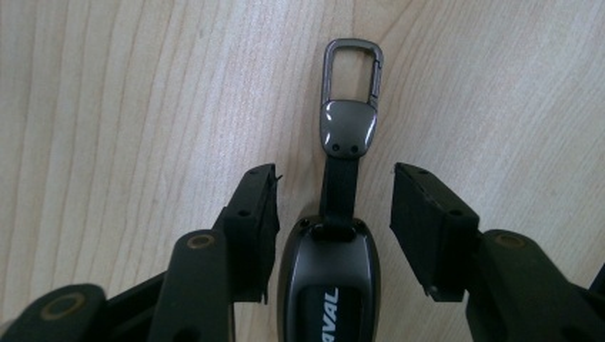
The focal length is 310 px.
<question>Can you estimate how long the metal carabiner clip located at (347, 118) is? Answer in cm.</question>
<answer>Roughly 4.2cm at its longest.</answer>
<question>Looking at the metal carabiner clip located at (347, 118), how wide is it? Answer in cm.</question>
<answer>About 2.0cm.</answer>
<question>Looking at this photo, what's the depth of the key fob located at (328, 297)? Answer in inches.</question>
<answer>4.7in or so.</answer>
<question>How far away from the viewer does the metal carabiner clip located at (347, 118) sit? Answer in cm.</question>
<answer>11.2cm from the camera.</answer>
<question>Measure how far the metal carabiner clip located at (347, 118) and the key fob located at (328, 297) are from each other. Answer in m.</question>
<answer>About 0.068m apart.</answer>
